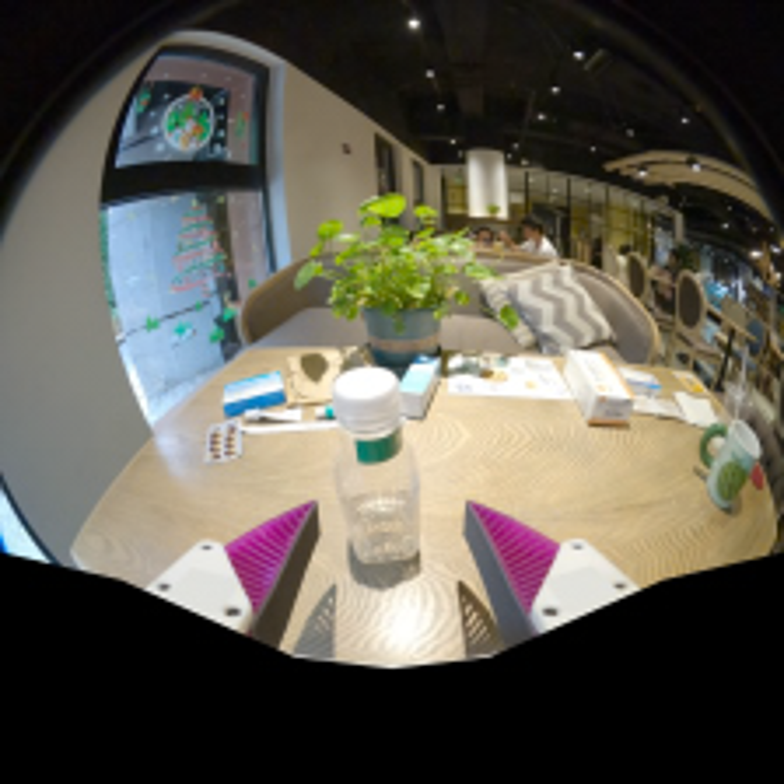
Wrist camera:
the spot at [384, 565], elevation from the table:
0 mm
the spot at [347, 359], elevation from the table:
34 mm
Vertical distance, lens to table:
246 mm
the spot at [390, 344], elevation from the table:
58 mm
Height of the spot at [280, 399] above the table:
15 mm
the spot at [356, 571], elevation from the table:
0 mm
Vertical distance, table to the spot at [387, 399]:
155 mm
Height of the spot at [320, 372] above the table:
32 mm
